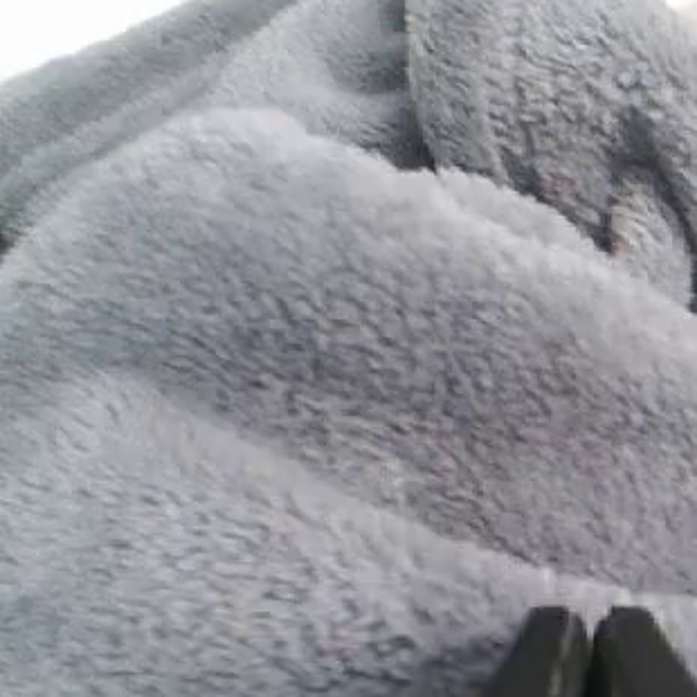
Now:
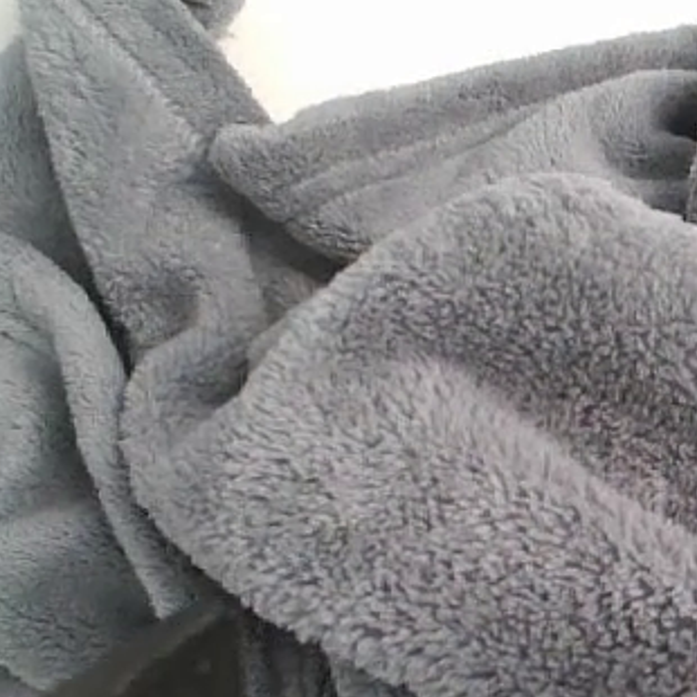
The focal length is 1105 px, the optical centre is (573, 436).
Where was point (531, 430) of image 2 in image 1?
[232, 433]
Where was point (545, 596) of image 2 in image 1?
[243, 641]
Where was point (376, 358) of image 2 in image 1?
[38, 383]
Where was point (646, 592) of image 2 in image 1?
[353, 614]
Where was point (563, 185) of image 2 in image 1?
[193, 129]
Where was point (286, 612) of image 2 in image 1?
out of view
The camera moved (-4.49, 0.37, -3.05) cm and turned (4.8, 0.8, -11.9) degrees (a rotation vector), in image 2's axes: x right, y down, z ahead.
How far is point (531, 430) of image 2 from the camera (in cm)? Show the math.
In image 1: (232, 433)
Lens distortion: small
Corrected for the turn = (232, 433) rotated by (-4.8, -0.8, 11.9) degrees = (213, 453)
Parallax in x = 213 - 531 = -318 px
Pixels from centre = 213 - 573 = -360 px
Depth = (focal length · move right - pixels from centre · move ahead) / parallax = (1105 · (-4.49) - (-360) · (-3.05)) / (-318) = (-4961.45 - 1098) / (-318) = -6059.45 / (-318) = 19.1 cm
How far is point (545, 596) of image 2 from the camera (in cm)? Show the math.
In image 1: (243, 641)
Lens distortion: small
Corrected for the turn = (243, 641) rotated by (-4.8, -0.8, 11.9) degrees = (175, 663)
Parallax in x = 175 - 545 = -370 px
Pixels from centre = 175 - 573 = -398 px
Depth = (focal length · move right - pixels from centre · move ahead) / parallax = (1105 · (-4.49) - (-398) · (-3.05)) / (-370) = (-4961.45 - 1213.9) / (-370) = -6175.35 / (-370) = 16.7 cm
